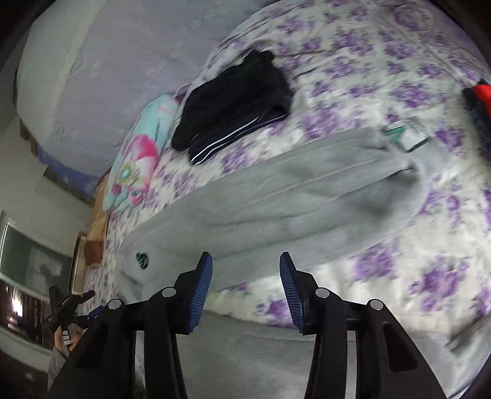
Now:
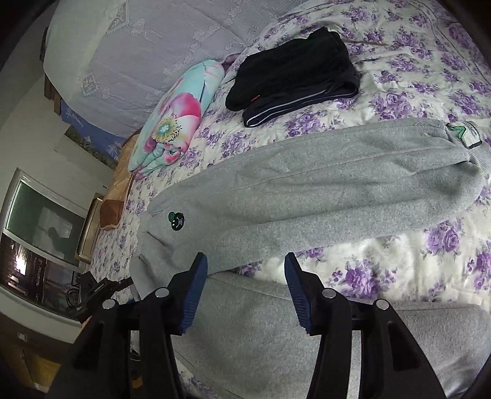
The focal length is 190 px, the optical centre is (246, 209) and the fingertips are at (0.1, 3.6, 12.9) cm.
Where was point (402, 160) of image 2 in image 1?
[316, 189]
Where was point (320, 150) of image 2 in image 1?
[241, 189]
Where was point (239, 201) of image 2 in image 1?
[184, 241]
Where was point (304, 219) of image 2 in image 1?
[232, 257]
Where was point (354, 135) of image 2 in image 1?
[274, 166]
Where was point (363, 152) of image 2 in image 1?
[279, 185]
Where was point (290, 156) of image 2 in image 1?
[217, 197]
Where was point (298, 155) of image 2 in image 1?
[223, 196]
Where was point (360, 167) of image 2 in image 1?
[275, 202]
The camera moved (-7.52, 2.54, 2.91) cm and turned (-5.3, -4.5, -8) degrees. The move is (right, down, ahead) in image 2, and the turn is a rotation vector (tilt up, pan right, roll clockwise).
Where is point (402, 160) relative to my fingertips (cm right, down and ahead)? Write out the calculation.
Same point in image 1: (316, 189)
Lens distortion: too large to triangulate
Estimated depth ≈ 15.4 cm
Right of the camera ≈ 17.6 cm
Down from the camera ≈ -5.5 cm
Offset = (right, down, depth) − fingertips = (17.6, -5.5, 15.4) − (0.1, 3.6, 12.9) = (17.5, -9.1, 2.5) cm
Would the fingertips close on that exact spot? no
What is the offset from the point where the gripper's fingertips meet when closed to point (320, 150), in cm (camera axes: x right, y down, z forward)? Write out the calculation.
Same point in image 1: (241, 189)
Lens distortion: too large to triangulate
Estimated depth ≈ 21.9 cm
Right of the camera ≈ 9.3 cm
Down from the camera ≈ -7.4 cm
Offset = (right, down, depth) − fingertips = (9.3, -7.4, 21.9) − (0.1, 3.6, 12.9) = (9.2, -11.0, 9.0) cm
Would the fingertips close on that exact spot? no
